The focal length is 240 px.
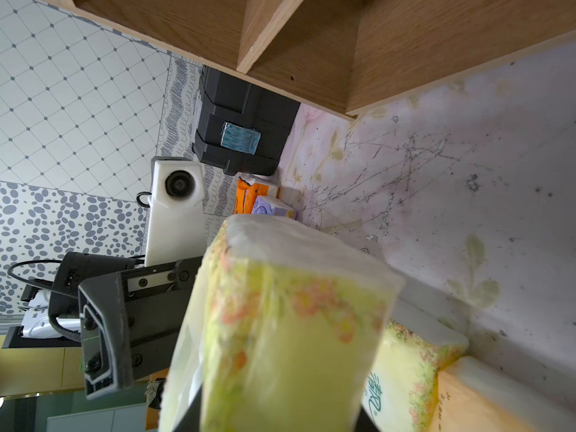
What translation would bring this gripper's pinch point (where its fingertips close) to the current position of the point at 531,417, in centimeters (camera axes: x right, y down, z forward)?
(13.5, 5.1, 4.4)

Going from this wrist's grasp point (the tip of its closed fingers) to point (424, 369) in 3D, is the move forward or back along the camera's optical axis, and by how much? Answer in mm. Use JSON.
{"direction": "forward", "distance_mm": 79}

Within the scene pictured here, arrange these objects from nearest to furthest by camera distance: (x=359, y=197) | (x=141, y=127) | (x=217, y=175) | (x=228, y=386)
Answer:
1. (x=228, y=386)
2. (x=359, y=197)
3. (x=141, y=127)
4. (x=217, y=175)

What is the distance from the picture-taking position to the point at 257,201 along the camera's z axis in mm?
472

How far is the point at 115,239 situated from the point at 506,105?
775mm

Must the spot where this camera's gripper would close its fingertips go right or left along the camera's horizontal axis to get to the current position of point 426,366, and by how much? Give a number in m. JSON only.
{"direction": "right", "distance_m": 0.100}

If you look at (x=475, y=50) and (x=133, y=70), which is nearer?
(x=475, y=50)

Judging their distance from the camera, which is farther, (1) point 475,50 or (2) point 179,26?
(2) point 179,26

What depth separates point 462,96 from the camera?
224mm

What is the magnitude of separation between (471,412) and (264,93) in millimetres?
458

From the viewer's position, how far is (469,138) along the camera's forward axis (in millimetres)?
216

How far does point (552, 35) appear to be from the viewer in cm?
16.3

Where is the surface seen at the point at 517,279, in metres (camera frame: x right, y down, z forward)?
(0.157, 0.041, 0.179)

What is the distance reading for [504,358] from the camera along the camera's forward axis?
18.0 cm

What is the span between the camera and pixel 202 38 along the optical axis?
0.24 metres

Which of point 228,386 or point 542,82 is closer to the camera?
point 228,386

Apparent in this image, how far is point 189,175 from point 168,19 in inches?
6.16

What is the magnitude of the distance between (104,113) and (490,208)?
2.337 ft

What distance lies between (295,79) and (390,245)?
0.21m

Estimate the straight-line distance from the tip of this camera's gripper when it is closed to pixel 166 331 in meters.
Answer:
0.12

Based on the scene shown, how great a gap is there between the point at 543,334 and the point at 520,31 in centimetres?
18.9

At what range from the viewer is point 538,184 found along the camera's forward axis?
17.6 cm

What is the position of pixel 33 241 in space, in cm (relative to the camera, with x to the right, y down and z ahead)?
(-61.8, 5.8, 54.1)

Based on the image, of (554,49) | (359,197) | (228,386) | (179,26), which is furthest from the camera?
(359,197)

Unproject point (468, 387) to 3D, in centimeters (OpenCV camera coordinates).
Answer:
(11.1, 9.9, 16.0)

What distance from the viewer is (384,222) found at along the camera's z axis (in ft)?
0.92

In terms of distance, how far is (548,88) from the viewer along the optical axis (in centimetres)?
17.7
